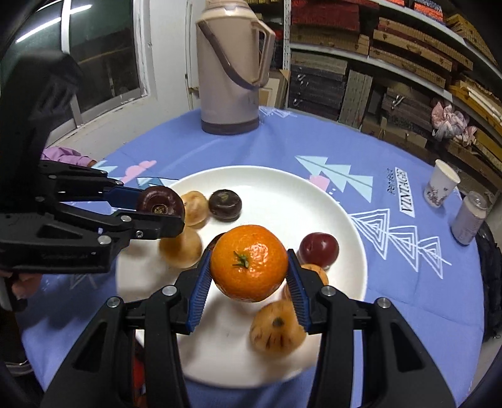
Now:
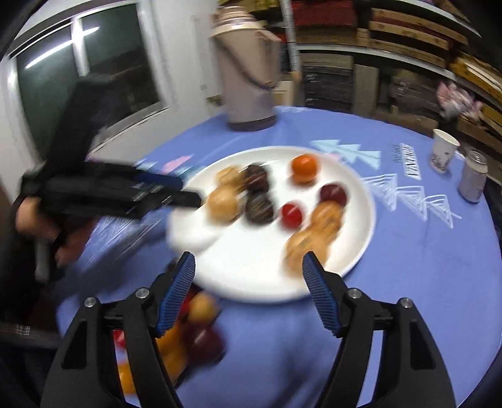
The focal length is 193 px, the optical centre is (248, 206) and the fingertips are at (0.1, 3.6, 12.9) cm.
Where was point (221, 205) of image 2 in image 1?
[182, 248]
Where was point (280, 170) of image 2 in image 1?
[257, 199]
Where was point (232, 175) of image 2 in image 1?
[197, 203]
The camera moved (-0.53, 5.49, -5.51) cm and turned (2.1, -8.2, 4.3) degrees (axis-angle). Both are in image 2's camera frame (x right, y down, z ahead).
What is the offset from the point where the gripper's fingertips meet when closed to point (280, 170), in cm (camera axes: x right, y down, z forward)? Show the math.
Same point in image 1: (257, 199)
Lens distortion: small
Corrected for the turn = (257, 199) rotated by (-2.1, 8.2, -4.3) degrees = (285, 204)
Disparity in y = 204 − 170 = 34 px
Pixels from centre = 204 − 206 = -2 px
Depth = (focal length × move down − pixels from centre × move ahead) / disparity = (193 × 5.49 − (-2) × (-5.51)) / 34 = (1059.57 − 11.02) / 34 = 1048.55 / 34 = 30.8 cm
Right of the camera ≈ 5.4 cm
Down from the camera ≈ -5.9 cm
Offset = (right, down, depth) − fingertips = (5.4, -5.9, 30.8) − (0.1, 3.6, 12.9) = (5.3, -9.5, 17.9) cm
Is that point where the fingertips would close? no
